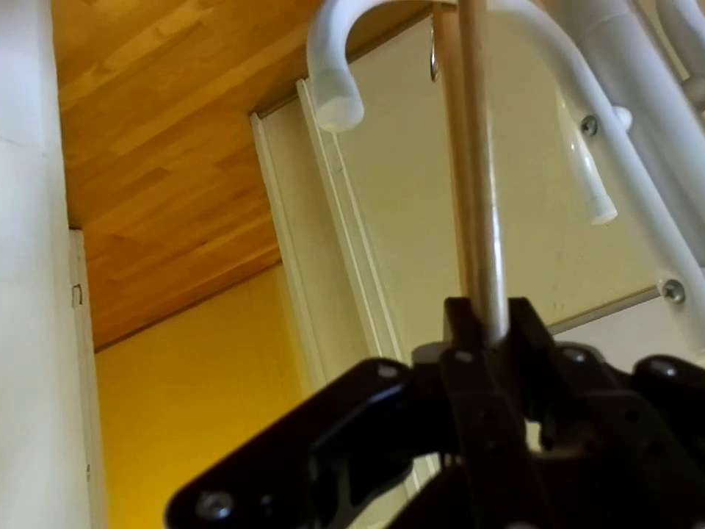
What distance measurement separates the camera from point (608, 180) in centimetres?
22.0

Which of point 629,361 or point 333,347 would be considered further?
point 333,347

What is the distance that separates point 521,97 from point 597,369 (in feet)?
3.96

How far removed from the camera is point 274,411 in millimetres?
2311

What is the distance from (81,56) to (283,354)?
56.42 inches

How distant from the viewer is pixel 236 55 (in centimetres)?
132.4

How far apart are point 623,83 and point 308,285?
1.21 meters

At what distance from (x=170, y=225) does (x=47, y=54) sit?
1355mm

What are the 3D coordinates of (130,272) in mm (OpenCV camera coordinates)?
(-859, 33, 2166)

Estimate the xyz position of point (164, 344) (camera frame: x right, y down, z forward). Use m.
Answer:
(-0.894, 0.385, 2.647)

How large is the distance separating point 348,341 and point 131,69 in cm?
80.7

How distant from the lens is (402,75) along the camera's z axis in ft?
4.50

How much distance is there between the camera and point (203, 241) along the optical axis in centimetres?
207.9

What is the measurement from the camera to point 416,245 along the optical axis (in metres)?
1.26

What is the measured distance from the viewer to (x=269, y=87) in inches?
57.11

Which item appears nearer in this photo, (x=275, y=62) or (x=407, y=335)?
(x=407, y=335)

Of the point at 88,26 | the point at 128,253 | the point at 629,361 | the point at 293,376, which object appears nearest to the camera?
the point at 629,361

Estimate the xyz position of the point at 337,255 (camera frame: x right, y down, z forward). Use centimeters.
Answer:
(-3.7, -2.3, 138.0)

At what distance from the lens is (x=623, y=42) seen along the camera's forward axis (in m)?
0.22

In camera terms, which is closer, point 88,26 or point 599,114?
point 599,114

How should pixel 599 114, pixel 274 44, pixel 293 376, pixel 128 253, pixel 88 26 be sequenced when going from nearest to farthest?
1. pixel 599 114
2. pixel 88 26
3. pixel 274 44
4. pixel 128 253
5. pixel 293 376

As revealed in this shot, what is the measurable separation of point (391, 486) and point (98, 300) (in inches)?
95.39

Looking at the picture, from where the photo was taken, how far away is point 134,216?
182.5cm
